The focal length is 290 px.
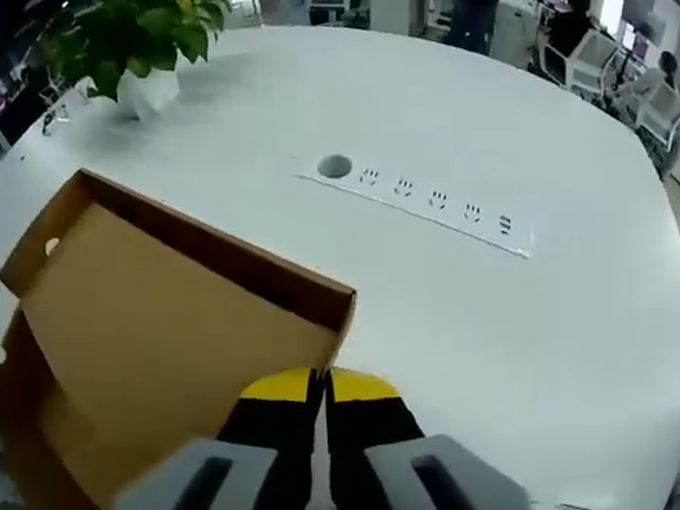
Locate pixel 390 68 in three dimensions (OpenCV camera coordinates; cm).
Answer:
(10.9, -37.4, 49.5)

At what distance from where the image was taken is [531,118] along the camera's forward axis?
0.413m

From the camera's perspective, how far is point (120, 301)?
16.7cm

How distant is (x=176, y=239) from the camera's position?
181mm

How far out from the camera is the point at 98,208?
0.714ft

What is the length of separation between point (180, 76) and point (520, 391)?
89.4 centimetres

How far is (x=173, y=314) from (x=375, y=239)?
0.650ft

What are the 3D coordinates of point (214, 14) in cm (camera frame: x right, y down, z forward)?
(-23.9, -47.8, 38.9)

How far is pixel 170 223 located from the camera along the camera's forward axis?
0.563 ft

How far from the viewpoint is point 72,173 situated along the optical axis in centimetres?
39.9

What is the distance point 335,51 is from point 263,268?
623mm

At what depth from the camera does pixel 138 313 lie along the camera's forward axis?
0.164m

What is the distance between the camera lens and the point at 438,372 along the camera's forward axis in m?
0.221

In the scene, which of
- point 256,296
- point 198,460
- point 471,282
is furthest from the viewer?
point 471,282

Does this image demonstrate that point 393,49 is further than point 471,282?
Yes

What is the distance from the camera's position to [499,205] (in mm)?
309

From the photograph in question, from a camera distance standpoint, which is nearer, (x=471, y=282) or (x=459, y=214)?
(x=471, y=282)

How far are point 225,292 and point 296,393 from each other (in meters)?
0.108

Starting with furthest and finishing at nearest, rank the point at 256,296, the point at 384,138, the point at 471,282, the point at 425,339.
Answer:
the point at 384,138
the point at 471,282
the point at 425,339
the point at 256,296

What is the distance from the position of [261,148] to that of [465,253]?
11.50 inches

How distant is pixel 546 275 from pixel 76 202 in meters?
0.510

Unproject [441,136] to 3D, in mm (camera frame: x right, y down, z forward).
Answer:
(148, -168, 375)

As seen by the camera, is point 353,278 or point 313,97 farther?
point 313,97
